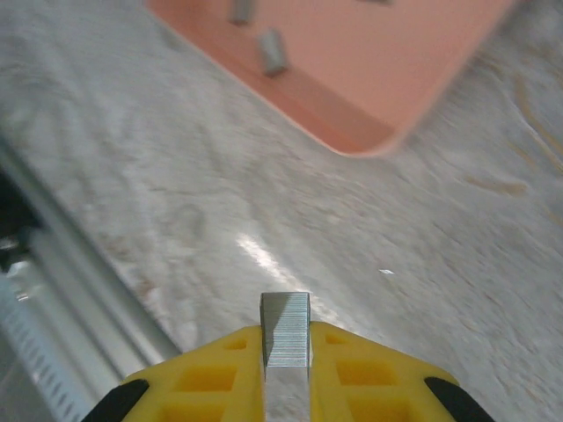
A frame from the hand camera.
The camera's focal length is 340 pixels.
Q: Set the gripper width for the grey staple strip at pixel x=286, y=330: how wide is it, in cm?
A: 1.2cm
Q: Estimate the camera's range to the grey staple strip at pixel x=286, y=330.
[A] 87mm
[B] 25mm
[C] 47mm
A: A
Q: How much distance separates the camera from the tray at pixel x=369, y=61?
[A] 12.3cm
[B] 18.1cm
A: B
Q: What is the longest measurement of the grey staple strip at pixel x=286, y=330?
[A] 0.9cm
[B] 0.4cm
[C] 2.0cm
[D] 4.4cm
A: C
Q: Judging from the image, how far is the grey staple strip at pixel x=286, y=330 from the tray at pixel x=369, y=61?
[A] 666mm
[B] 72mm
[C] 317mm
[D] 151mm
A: D
